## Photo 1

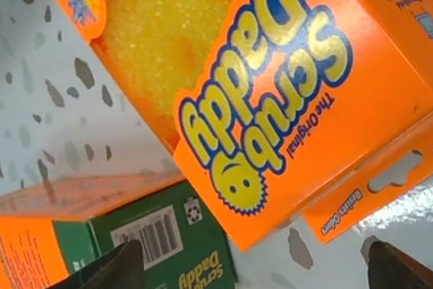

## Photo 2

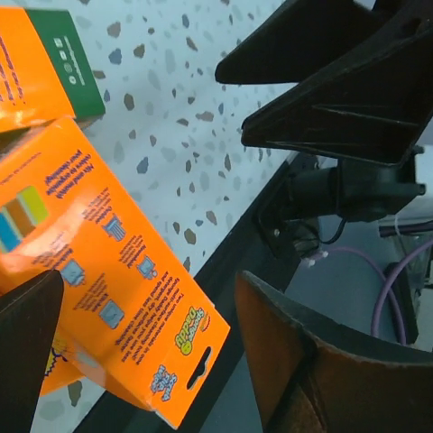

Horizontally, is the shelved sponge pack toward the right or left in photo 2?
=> Left
